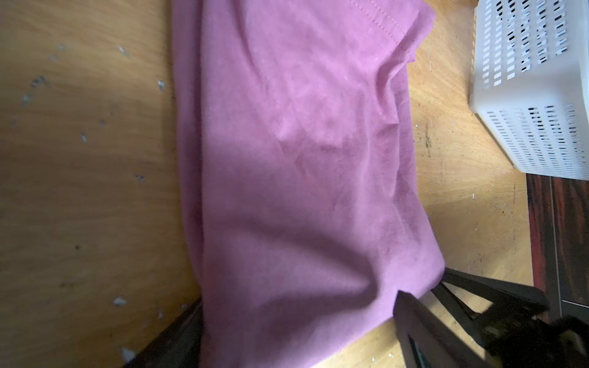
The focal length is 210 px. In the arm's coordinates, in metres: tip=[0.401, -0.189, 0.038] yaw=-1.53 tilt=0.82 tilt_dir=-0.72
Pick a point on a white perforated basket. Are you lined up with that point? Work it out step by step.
White perforated basket: pixel (528, 92)
Going straight down, the gripper lands at: (271, 283)
Offset right in the image ~ 0.288 m
Offset up in the image ~ 0.159 m
Image right, in the arm's axes = (cos(yaw), sin(yaw)) = (cos(-1.53), sin(-1.53)) = (0.041, -0.999)
Image up, in the arm's axes = (-sin(yaw), cos(yaw)) = (0.999, 0.041)
Move = offset right * image right + offset up * image up = 0.288 * (0.041, -0.999) + 0.159 * (0.999, 0.041) = (0.171, -0.281) m
Target = tip + move = (0.401, -0.189) + (0.171, -0.281) = (0.572, -0.470) m
Length of the move = sqrt(0.171**2 + (-0.281)**2) = 0.329 m
Lined up (within 0.02 m)? 0.329 >= 0.02, so no
